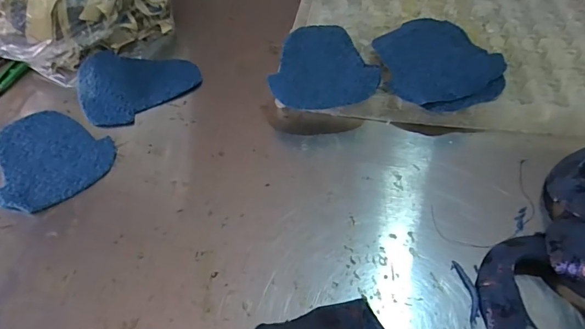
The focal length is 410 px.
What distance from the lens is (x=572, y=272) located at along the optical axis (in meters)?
0.33

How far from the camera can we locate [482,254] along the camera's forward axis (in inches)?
14.58

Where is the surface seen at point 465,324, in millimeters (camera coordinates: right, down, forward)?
(141, 131, 332)

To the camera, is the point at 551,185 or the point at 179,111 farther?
the point at 179,111

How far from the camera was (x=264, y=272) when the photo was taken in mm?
367

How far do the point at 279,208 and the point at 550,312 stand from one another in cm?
25.3

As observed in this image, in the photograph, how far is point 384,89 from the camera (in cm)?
48.2

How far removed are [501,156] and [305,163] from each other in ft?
0.71

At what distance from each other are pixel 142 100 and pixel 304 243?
30.0 centimetres

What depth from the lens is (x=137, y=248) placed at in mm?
392

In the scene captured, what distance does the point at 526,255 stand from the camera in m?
0.35

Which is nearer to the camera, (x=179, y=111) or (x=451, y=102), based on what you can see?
(x=451, y=102)

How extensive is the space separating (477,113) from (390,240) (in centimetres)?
19.2

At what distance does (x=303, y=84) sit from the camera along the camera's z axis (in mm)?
476

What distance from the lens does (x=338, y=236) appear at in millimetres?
389

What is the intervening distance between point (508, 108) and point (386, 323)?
28.4cm

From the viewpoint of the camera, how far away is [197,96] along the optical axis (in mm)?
535

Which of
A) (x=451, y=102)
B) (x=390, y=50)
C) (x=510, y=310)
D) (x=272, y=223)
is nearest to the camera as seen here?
(x=510, y=310)

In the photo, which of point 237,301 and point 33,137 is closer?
point 237,301

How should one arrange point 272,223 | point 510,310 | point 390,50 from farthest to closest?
point 390,50 > point 272,223 > point 510,310

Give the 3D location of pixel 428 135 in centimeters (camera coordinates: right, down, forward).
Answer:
(16.0, -3.4, 47.7)

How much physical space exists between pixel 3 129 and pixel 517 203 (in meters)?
0.60

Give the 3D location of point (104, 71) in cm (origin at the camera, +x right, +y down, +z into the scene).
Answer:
(-25.4, -12.7, 54.9)
